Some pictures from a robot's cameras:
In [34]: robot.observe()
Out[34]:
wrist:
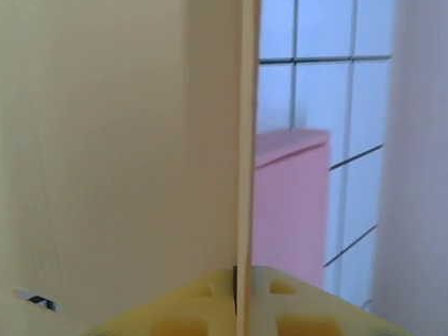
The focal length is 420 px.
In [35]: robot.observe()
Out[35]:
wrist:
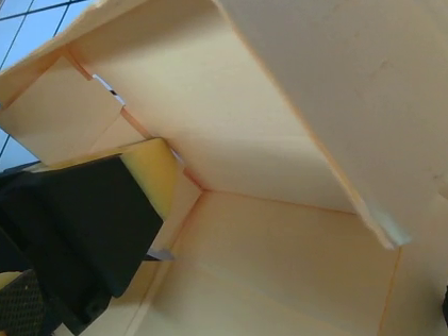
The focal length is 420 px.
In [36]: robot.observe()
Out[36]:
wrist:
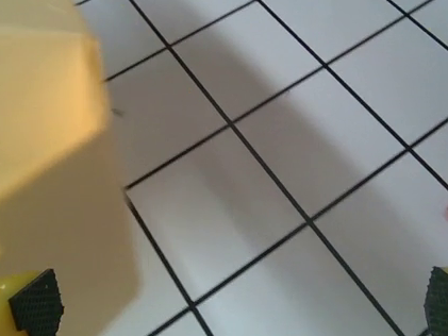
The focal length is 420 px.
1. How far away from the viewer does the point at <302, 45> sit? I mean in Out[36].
About 0.370 m from the camera.
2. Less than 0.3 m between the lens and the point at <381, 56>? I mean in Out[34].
No.
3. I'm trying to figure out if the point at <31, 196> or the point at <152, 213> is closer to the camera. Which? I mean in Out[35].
The point at <31, 196> is nearer.
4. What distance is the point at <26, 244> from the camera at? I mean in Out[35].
Looks like 0.156 m.
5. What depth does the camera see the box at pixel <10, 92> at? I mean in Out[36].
That's 0.140 m.
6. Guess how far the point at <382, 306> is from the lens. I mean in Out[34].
Its depth is about 0.559 m.
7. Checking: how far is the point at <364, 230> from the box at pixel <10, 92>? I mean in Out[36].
0.245 m or so.
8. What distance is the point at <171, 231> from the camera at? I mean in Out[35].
It's about 0.214 m away.
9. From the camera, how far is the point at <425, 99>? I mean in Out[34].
0.472 m.
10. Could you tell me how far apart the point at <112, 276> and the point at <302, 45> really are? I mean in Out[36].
roughly 0.248 m
